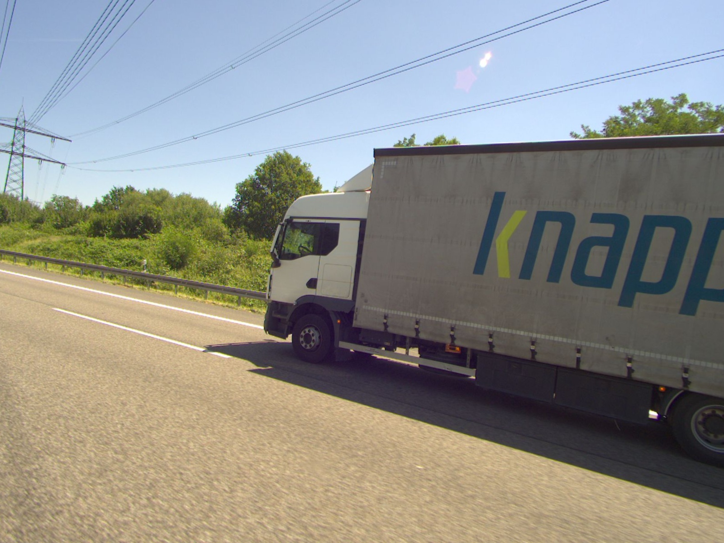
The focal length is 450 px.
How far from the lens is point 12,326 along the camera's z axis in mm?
7833

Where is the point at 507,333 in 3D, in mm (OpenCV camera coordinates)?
(2028, 835, 6263)

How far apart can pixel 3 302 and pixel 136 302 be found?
4.19 metres

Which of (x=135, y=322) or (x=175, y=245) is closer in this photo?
(x=135, y=322)

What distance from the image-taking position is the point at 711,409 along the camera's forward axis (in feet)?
17.8

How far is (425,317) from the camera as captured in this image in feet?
22.6

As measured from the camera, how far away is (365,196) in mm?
7996

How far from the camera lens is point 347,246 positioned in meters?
7.93

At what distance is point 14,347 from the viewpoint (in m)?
6.30

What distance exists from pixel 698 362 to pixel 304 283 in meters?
5.89

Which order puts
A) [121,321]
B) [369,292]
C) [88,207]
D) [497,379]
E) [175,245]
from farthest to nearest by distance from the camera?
[88,207] → [175,245] → [121,321] → [369,292] → [497,379]

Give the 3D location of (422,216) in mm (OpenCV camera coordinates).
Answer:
(953, -825, 7051)

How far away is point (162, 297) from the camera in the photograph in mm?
18044

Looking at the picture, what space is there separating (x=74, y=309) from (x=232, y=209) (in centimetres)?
4939

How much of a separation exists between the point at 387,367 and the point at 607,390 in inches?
131

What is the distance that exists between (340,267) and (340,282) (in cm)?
27

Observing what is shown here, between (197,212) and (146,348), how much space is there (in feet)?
218

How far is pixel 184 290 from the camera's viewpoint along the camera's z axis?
2219 cm

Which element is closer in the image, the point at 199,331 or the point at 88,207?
the point at 199,331

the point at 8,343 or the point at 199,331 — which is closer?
the point at 8,343

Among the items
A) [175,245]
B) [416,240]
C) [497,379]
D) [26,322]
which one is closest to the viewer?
[497,379]

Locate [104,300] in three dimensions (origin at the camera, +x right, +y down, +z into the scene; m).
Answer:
(-8.32, 0.90, 14.22)

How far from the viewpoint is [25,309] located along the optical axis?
395 inches
